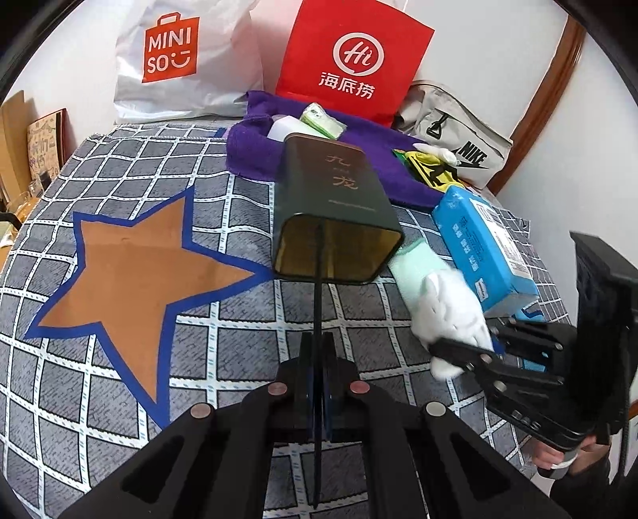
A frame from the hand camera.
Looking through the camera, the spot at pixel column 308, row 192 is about 14 centimeters away.
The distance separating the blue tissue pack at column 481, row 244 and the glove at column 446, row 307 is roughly 11 centimeters.
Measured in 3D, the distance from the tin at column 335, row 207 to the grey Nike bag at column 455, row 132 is 46 centimeters.
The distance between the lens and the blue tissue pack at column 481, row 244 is 21 centimeters.
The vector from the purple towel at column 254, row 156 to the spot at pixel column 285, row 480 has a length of 26 centimeters.
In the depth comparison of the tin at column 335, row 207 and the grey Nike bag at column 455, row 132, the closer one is the tin.
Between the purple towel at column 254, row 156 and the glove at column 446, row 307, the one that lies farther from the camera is the purple towel.
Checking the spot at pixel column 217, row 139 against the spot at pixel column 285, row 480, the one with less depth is the spot at pixel column 285, row 480.
